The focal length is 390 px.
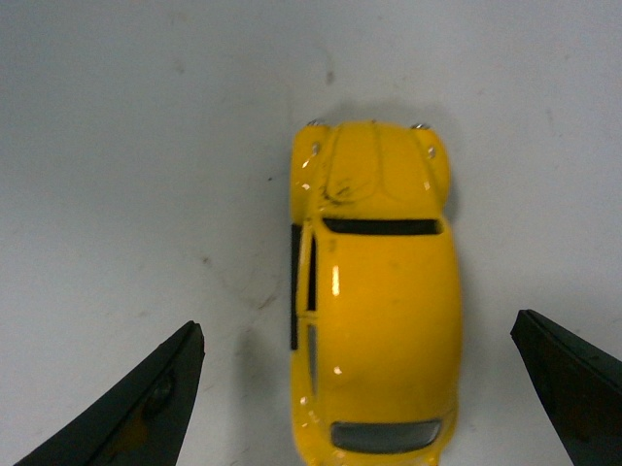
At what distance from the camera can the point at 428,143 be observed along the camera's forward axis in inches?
4.28

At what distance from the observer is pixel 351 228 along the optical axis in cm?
9.2

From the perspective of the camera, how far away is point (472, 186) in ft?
0.46

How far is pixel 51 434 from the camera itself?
113 mm

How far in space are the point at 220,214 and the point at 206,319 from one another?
3.4 cm

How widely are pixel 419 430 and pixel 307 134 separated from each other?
8.0 centimetres

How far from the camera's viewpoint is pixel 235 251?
12.6 centimetres

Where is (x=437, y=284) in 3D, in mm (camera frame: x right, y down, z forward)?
(29, 11, 88)

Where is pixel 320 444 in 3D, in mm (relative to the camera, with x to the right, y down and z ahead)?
(2, 50, 92)

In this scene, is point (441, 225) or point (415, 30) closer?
point (441, 225)

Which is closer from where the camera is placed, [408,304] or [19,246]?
[408,304]

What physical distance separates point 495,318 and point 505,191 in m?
0.05

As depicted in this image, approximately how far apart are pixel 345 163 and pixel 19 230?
0.346 ft

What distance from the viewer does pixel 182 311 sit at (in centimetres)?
12.2

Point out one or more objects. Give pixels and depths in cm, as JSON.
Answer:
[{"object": "yellow toy car", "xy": [374, 302], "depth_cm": 8.4}]

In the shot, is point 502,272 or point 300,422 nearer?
point 300,422

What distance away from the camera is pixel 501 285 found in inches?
5.31

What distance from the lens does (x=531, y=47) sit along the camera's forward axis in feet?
0.50
